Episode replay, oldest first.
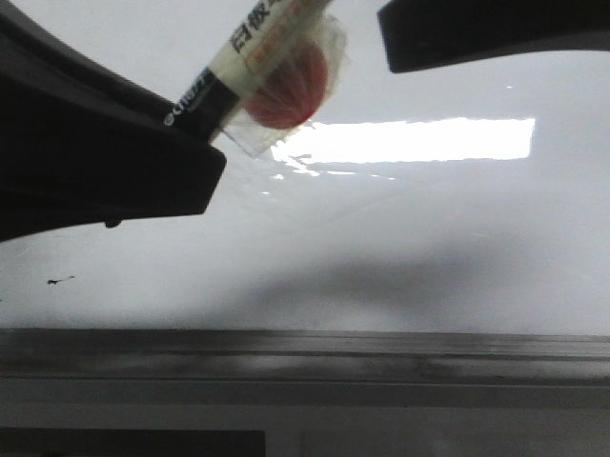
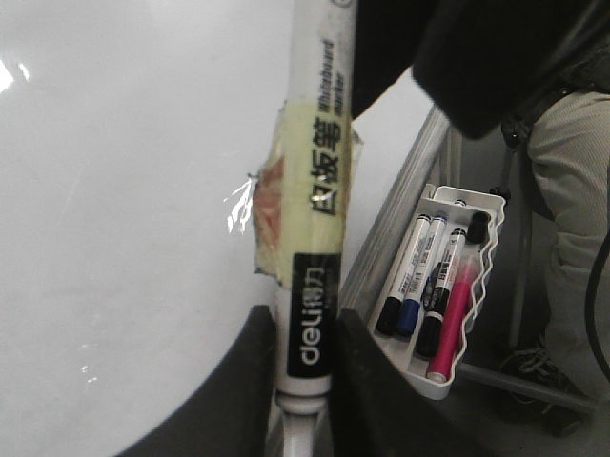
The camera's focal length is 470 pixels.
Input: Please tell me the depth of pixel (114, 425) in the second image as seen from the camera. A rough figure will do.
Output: ~6 inches.
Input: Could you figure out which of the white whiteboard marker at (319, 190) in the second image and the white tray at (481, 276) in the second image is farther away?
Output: The white tray.
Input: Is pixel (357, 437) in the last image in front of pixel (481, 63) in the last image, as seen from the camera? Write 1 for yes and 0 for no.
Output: 1
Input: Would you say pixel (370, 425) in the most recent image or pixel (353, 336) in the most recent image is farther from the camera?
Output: Pixel (353, 336) in the most recent image.
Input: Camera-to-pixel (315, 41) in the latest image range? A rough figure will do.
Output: ~4 inches.
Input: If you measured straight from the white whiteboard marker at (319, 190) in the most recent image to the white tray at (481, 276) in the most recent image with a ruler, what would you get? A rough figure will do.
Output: ~14 inches.
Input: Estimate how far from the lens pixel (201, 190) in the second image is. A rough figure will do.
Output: ~9 inches.
